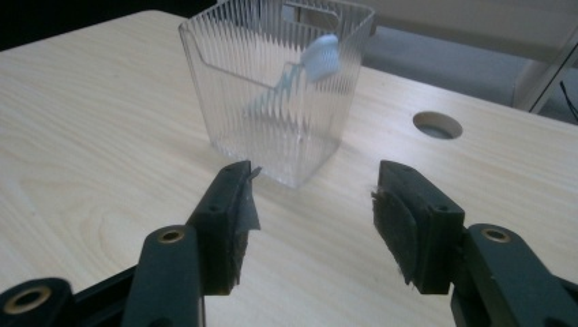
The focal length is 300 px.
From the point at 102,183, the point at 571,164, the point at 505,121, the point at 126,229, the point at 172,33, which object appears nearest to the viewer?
the point at 126,229

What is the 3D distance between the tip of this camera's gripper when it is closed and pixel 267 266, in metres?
0.100

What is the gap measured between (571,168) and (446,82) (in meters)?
1.812

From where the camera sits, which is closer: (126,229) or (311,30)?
(126,229)

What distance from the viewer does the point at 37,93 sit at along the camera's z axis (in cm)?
33.0

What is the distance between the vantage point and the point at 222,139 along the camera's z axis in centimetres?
25.7

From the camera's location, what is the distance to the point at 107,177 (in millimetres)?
239

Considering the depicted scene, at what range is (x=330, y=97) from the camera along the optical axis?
0.689 feet

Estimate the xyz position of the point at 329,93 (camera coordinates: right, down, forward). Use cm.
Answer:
(2.8, -4.8, 20.5)

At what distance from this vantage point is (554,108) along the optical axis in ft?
5.269

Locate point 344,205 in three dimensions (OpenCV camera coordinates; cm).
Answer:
(4.3, 3.2, 22.6)

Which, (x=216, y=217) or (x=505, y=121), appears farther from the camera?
(x=505, y=121)

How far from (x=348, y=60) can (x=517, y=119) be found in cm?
23.4

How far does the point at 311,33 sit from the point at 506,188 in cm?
20.7

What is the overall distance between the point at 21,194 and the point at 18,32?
1107 millimetres

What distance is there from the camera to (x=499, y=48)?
125.4 centimetres

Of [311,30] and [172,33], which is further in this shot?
[172,33]

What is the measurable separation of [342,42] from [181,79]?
0.238 meters

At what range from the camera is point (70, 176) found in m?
0.239

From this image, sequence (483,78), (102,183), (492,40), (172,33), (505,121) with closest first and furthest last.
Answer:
1. (102,183)
2. (505,121)
3. (172,33)
4. (492,40)
5. (483,78)

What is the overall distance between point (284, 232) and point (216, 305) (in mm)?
64

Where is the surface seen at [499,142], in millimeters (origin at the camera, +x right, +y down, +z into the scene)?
(205, -20, 286)

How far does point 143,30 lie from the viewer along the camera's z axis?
475mm

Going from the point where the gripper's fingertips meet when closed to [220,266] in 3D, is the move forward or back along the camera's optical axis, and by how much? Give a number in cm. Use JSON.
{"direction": "back", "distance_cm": 4.0}

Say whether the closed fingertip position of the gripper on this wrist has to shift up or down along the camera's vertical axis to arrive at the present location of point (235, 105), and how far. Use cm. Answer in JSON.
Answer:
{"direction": "up", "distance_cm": 4.9}

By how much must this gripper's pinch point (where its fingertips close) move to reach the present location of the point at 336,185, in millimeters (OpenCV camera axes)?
(30, 12, 128)

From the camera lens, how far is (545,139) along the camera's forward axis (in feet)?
0.954
